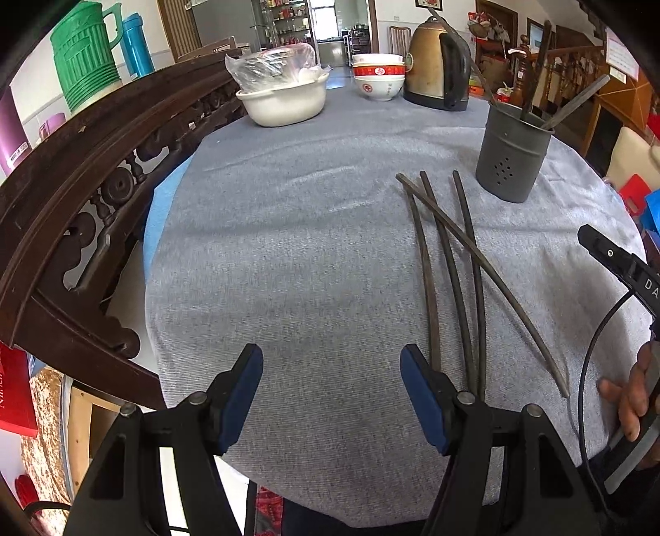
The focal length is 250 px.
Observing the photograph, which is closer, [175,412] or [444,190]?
[175,412]

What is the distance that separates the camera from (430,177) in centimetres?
25.5

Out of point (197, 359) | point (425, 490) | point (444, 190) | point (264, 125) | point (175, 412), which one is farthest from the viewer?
point (264, 125)

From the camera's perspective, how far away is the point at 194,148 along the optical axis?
0.44m

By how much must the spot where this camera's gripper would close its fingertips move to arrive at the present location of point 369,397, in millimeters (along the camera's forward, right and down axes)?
(3, 23, 30)

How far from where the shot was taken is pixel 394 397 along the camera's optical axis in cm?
13.1

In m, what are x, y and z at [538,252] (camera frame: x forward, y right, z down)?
(0.180, 0.200, -0.030)

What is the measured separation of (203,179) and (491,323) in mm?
382

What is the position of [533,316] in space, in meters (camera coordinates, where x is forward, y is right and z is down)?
(0.150, 0.160, 0.026)

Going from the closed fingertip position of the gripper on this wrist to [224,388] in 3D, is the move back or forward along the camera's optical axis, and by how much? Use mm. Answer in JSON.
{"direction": "back", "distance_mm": 52}

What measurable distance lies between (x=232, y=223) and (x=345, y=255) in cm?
12.6

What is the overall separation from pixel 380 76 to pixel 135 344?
0.66 meters

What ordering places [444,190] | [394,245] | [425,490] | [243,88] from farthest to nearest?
[243,88] → [444,190] → [394,245] → [425,490]

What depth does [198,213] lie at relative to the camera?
0.867 ft

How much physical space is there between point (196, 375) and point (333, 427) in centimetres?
9.9

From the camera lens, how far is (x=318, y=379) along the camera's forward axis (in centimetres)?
14.3

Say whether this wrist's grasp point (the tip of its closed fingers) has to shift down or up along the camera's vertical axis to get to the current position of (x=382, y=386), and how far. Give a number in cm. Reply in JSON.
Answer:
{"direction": "down", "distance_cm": 2.5}

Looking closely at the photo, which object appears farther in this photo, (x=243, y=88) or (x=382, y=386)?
(x=243, y=88)

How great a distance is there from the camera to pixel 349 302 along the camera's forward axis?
0.17 m

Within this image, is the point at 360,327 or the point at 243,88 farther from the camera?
the point at 243,88

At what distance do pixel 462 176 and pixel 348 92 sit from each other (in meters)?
0.46

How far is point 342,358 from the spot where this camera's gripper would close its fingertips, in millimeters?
24

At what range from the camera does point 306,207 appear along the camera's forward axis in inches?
9.52

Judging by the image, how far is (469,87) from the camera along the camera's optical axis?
0.35 m

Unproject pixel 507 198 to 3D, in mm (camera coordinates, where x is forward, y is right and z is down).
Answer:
(222, 200, -96)

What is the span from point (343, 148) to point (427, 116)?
0.729ft

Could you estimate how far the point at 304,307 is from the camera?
17.7 cm
